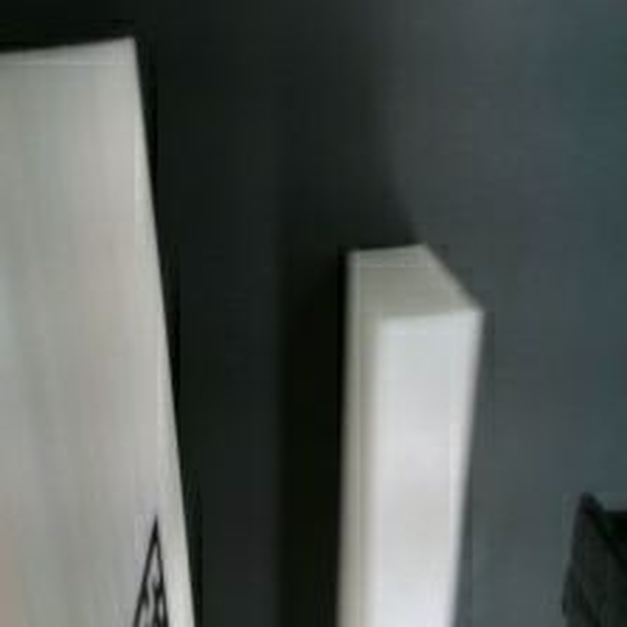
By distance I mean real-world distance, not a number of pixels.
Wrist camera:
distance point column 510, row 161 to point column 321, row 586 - 8.9 cm
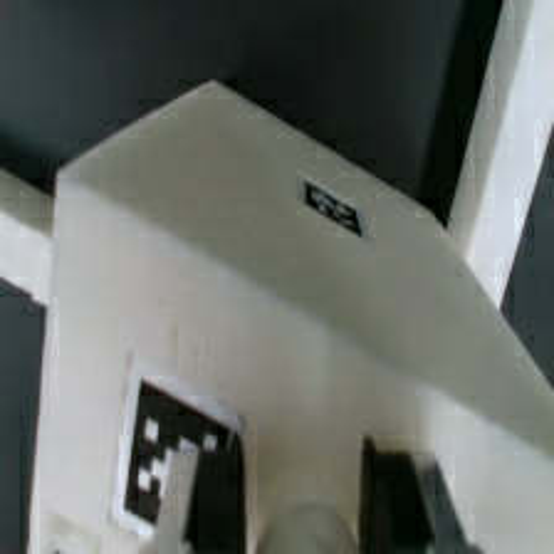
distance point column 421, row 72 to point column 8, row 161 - 23.5 cm
